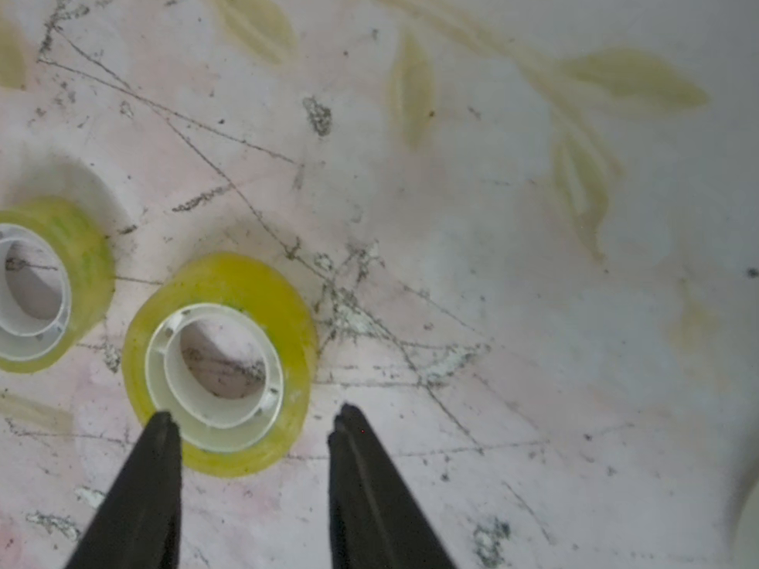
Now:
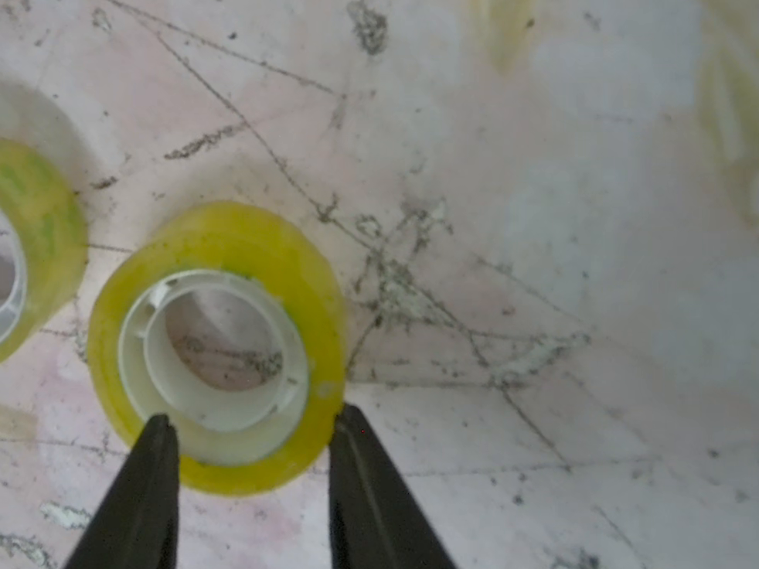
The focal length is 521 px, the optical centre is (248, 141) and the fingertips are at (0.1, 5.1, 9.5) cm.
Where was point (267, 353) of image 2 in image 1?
[251, 361]
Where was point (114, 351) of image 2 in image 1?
[142, 364]
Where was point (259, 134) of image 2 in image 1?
[241, 193]
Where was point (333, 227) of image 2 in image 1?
[297, 263]
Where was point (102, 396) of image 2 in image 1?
[132, 399]
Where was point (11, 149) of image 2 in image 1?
[58, 204]
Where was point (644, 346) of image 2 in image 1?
[530, 353]
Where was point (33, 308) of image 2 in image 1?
[74, 327]
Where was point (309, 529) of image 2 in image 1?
[286, 505]
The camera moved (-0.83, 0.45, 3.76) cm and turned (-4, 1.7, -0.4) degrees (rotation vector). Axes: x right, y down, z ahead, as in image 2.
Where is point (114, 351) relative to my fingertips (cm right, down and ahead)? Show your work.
Same point in image 1: (142, 364)
Lens distortion: small, but non-square pixels can throw off triangulation
Depth ≈ 9.6 cm
Right of the camera ≈ -2.5 cm
Down from the camera ≈ 3.6 cm
Offset = (right, down, depth) − fingertips = (-2.5, 3.6, 9.6) − (0.1, 5.1, 9.5) = (-2.6, -1.5, 0.1) cm
Would closing now pinch that exact spot? maybe
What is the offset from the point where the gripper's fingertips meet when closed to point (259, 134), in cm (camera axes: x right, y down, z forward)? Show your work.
Same point in image 1: (241, 193)
Lens distortion: small
With the camera's turn undone = (241, 193) rotated by (4, -1.7, 0.4) degrees = (225, 156)
Disparity in x = 225 − 259 = -34 px
Pixels from centre = 225 − 248 = -23 px
Depth = (focal length × move right − pixels from centre × move ahead) ÷ disparity = (521 × (-0.83) − (-23) × 3.76) ÷ (-34) = (-432.43 − (-86.48)) ÷ (-34) = -345.95 ÷ (-34) = 10.2 cm
Right of the camera = (x − centre x) × depth ÷ focal length = (259 − 248) × 10.2 ÷ 521 = 0.2 cm
Down from the camera = (y − centre y) × depth ÷ focal length = (134 − 141) × 10.2 ÷ 521 = -0.1 cm
Offset = (right, down, depth) − fingertips = (0.2, -0.1, 10.2) − (0.1, 5.1, 9.5) = (0.1, -5.2, 0.7) cm
Would closing now pinch that exact spot? no
